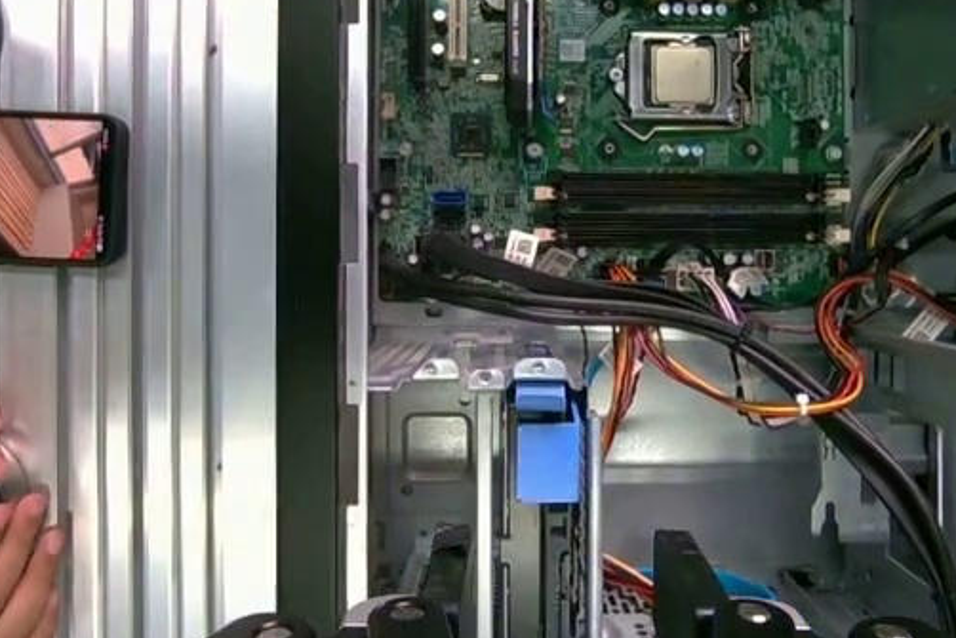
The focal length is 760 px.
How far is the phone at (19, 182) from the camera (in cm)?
39.5
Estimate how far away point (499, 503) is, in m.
0.25
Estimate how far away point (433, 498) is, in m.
0.40
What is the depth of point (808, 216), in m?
0.39
